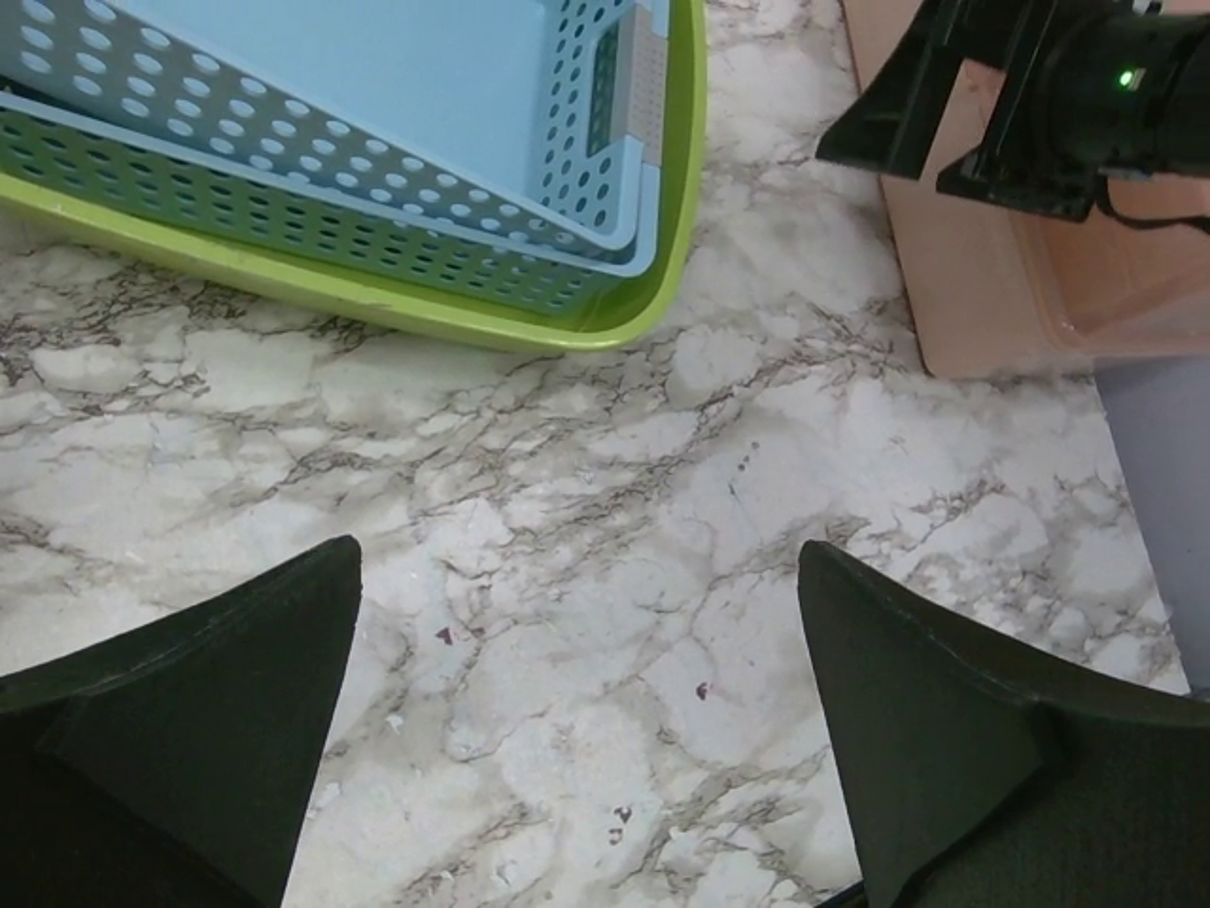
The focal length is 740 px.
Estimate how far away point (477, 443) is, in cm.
39.9
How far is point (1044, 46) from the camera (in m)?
0.306
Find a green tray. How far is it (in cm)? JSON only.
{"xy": [632, 307], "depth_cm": 38.1}
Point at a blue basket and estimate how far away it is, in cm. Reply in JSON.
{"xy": [498, 118], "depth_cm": 41.0}
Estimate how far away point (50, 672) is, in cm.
8.3
